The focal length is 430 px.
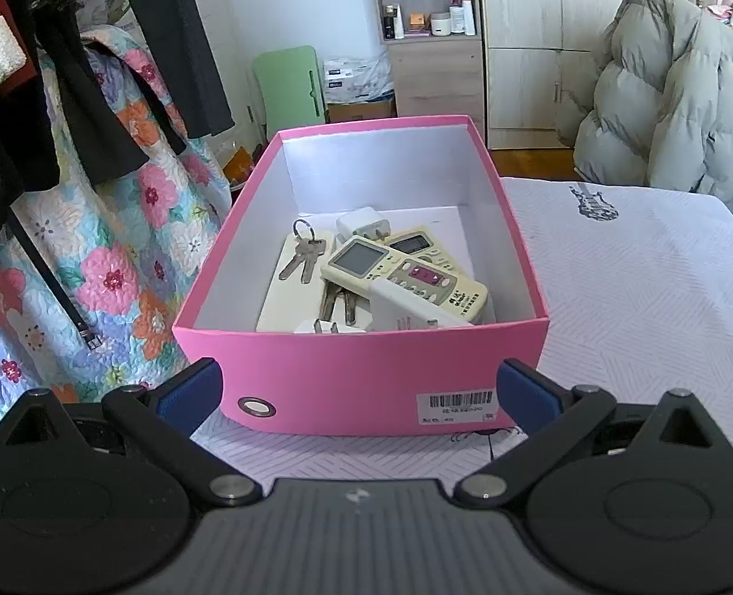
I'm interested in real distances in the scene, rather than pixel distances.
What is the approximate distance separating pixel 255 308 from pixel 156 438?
29.1 cm

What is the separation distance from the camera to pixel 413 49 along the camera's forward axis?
1794mm

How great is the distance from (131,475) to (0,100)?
67.7 centimetres

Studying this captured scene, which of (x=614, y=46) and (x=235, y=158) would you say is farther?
(x=235, y=158)

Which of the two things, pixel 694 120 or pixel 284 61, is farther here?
pixel 284 61

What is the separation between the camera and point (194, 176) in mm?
1169

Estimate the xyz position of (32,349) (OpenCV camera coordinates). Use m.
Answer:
(-0.636, 0.116, 0.637)

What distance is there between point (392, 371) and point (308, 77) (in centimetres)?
239.8

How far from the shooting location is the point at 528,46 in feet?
5.497

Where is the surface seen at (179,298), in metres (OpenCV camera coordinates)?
(-0.500, 0.009, 1.080)

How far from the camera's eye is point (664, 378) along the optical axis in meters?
0.275

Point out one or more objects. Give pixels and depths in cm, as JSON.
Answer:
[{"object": "table", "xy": [655, 310], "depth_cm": 32.5}]

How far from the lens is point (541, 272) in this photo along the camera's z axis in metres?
0.384

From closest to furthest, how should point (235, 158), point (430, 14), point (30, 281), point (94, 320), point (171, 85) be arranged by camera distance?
point (30, 281) < point (94, 320) < point (171, 85) < point (235, 158) < point (430, 14)

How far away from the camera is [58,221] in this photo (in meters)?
0.653

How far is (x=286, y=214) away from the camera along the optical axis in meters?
0.452

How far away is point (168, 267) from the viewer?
1065 millimetres

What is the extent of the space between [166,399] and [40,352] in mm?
813
